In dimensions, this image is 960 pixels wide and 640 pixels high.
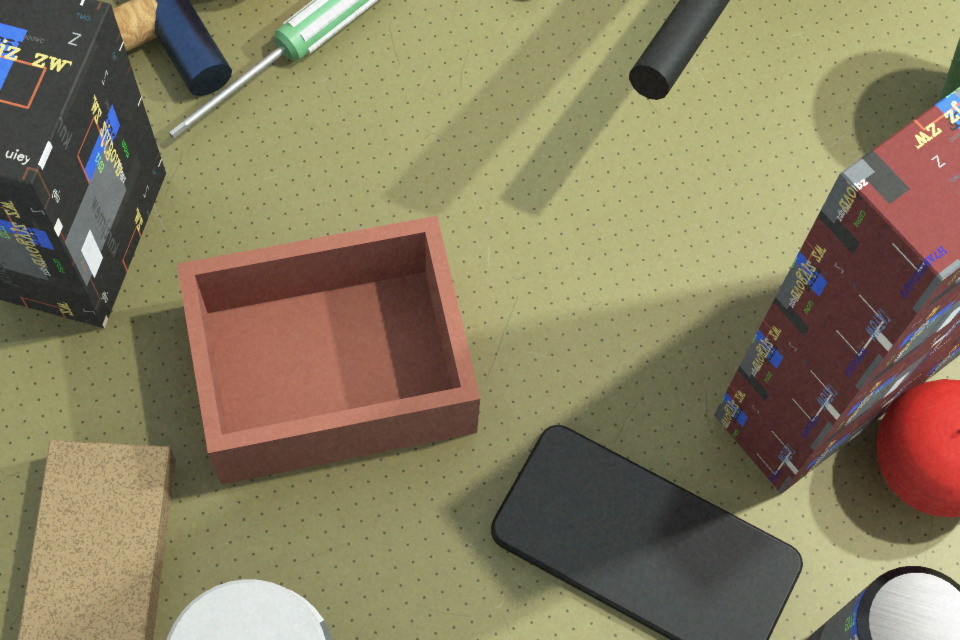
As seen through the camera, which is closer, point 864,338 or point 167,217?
point 864,338

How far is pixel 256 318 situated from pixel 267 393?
4.3 centimetres

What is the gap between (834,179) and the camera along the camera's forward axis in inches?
35.01

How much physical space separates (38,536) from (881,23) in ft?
1.829

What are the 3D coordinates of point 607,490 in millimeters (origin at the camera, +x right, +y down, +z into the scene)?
(65, 88, 807)

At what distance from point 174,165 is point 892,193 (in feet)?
1.459

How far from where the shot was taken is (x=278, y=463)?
31.46 inches

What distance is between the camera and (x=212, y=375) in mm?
782

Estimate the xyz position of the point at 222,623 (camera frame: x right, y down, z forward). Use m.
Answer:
(-0.111, 0.131, 0.679)

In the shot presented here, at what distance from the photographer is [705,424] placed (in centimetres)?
83.1

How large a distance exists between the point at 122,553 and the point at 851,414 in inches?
14.04

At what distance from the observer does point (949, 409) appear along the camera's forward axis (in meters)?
0.772

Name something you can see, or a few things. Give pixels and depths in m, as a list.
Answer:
- bin (328, 349): 0.837 m

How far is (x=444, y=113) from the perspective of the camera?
0.897 m

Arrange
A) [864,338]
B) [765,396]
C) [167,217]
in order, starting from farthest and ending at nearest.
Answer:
[167,217] > [765,396] > [864,338]

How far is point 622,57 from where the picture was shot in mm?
915

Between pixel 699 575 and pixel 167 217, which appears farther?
pixel 167 217

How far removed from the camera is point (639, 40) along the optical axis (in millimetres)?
920
